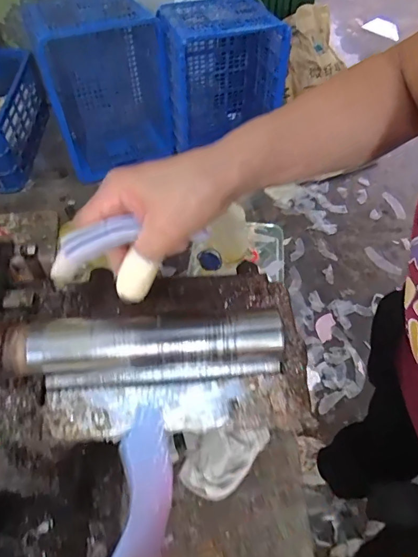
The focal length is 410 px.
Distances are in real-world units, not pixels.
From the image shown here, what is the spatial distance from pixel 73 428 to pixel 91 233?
0.429 feet

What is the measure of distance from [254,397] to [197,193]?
0.486ft

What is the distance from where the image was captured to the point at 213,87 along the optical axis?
1.736 m

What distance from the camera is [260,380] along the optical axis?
0.976 feet

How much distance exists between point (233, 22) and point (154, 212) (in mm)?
1393

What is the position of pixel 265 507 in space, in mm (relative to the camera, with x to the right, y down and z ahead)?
(60, 237, 447)

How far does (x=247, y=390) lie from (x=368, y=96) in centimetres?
25.1

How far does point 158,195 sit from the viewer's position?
0.268 metres

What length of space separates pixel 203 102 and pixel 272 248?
3.360 ft

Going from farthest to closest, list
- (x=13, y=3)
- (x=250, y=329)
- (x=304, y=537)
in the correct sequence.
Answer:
(x=13, y=3)
(x=304, y=537)
(x=250, y=329)

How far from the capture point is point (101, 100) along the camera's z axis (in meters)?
1.667

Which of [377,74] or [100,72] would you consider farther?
[100,72]

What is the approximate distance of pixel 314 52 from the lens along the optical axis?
5.069 ft

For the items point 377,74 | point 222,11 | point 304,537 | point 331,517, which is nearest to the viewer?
point 377,74

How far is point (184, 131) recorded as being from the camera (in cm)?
169.9

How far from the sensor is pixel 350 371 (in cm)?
125.4

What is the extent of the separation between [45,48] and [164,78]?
0.397m

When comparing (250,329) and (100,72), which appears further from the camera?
(100,72)

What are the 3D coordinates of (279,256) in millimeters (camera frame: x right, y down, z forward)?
(189, -60, 1073)

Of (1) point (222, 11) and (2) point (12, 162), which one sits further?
(2) point (12, 162)

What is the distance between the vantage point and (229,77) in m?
1.714

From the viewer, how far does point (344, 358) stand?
1274 mm

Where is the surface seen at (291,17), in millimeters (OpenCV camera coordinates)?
(315, -1001, 1467)
